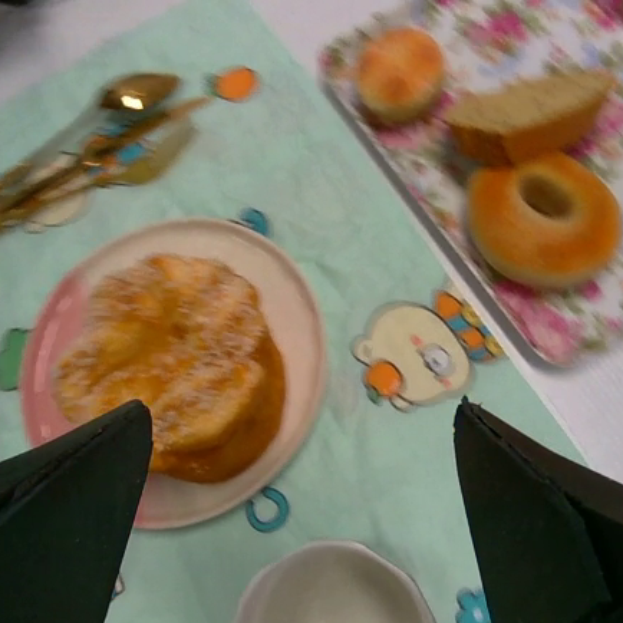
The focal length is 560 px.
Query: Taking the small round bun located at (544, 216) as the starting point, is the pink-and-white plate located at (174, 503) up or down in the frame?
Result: down
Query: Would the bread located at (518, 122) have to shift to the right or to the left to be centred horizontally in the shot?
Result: left
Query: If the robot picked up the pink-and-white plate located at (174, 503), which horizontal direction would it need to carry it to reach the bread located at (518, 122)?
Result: right
